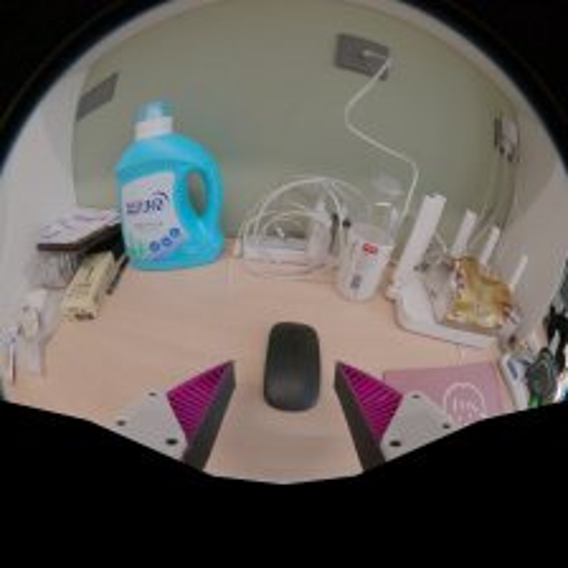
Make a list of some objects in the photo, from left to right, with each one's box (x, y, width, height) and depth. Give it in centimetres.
- blue detergent bottle: [114, 101, 109, 170]; 29.1 cm
- white cable: [238, 178, 102, 101]; 35.6 cm
- white power strip: [243, 236, 66, 28]; 36.8 cm
- black computer mouse: [264, 322, 56, 89]; 21.6 cm
- clear plastic bottle: [335, 175, 68, 127]; 26.6 cm

